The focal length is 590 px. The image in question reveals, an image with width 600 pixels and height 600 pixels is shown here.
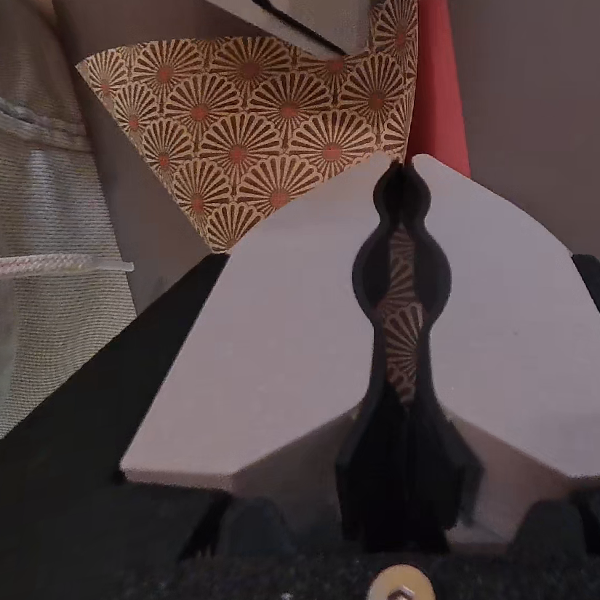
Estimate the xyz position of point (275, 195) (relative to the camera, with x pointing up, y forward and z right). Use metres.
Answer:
(0.029, 0.155, -0.005)

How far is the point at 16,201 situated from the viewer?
0.827 ft

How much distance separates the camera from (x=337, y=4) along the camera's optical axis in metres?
0.108

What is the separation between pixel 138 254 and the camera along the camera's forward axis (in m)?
0.272

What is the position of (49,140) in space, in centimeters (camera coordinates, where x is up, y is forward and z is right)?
(7.3, 26.9, -10.4)

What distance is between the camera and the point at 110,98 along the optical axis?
0.590 feet

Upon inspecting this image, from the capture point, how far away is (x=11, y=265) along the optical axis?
0.703 ft

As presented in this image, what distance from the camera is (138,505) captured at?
0.229 ft

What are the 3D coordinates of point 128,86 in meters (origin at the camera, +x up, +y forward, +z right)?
(0.065, 0.176, -0.049)

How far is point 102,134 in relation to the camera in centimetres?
27.3

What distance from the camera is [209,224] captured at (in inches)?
6.47

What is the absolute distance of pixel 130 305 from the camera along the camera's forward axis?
299 mm
